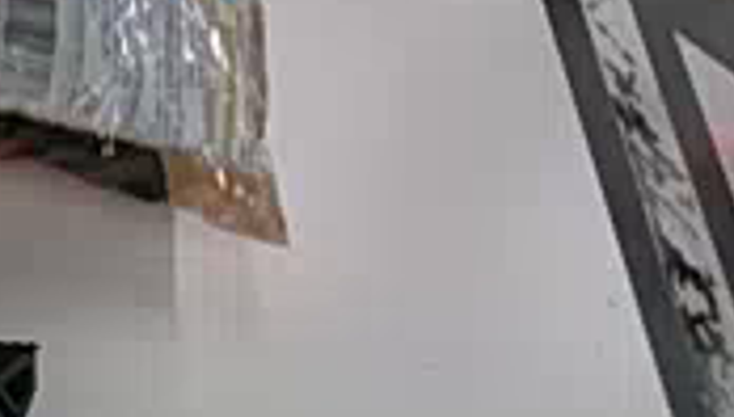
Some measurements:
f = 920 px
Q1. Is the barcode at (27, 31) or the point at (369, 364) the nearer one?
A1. the barcode at (27, 31)

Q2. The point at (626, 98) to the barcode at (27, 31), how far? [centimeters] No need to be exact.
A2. 274 cm

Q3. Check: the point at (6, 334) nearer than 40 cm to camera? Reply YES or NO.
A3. YES

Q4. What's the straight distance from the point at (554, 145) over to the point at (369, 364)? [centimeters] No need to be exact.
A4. 26 cm

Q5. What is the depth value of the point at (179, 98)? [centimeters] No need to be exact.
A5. 28 cm

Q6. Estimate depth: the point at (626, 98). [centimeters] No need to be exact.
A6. 283 cm

